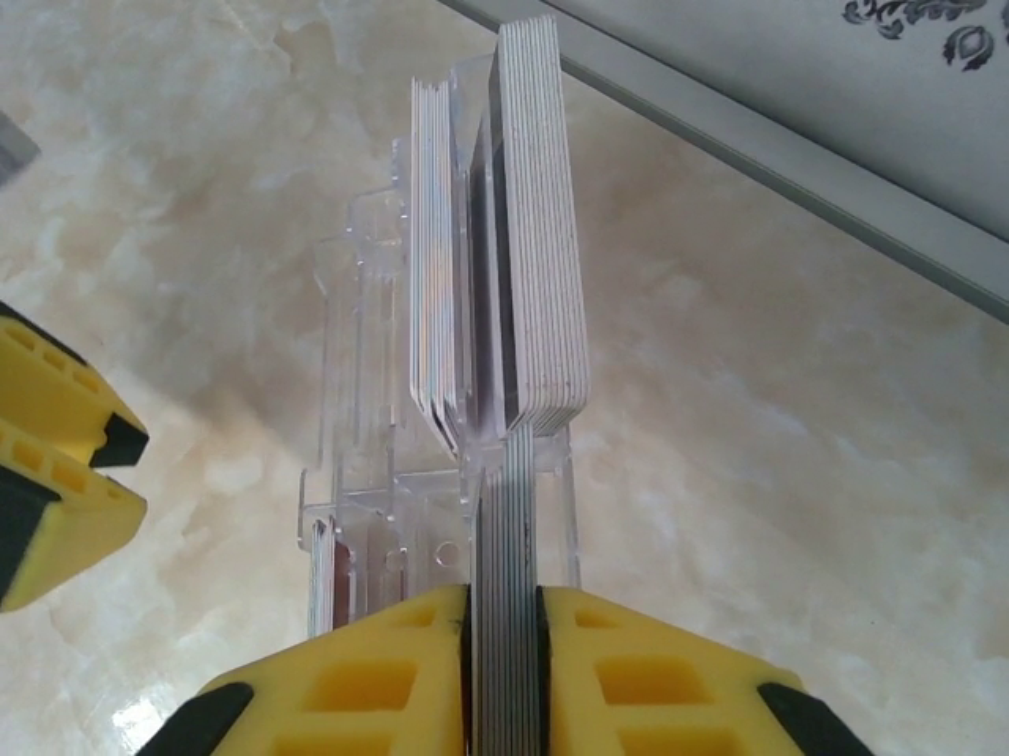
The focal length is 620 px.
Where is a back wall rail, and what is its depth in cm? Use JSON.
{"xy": [789, 158], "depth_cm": 23.3}
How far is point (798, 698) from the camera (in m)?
0.060
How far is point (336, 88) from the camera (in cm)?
29.6
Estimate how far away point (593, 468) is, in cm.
21.6
